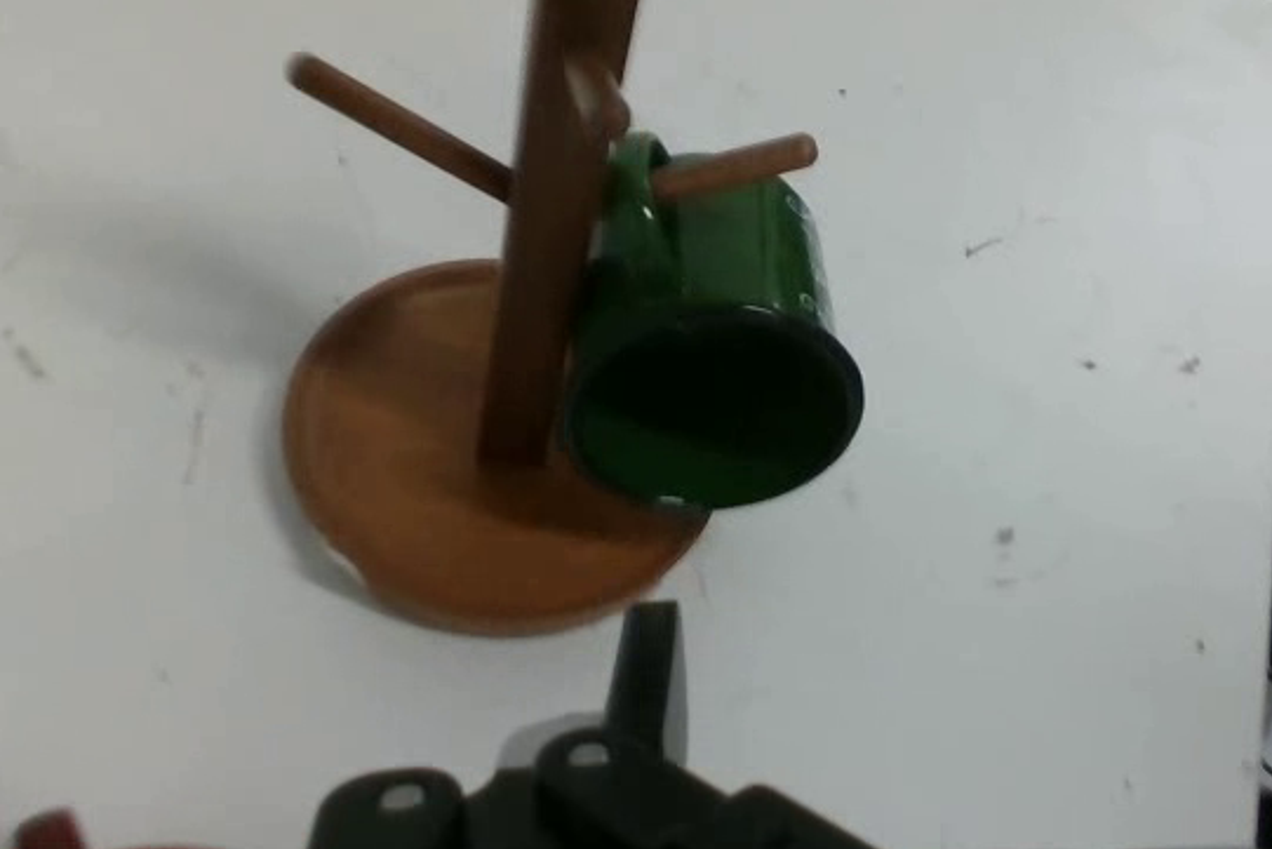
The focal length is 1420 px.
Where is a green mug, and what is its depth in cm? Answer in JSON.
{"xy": [713, 393], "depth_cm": 45.9}
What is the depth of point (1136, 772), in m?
0.504
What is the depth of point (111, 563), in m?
0.451
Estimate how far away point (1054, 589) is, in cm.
53.7
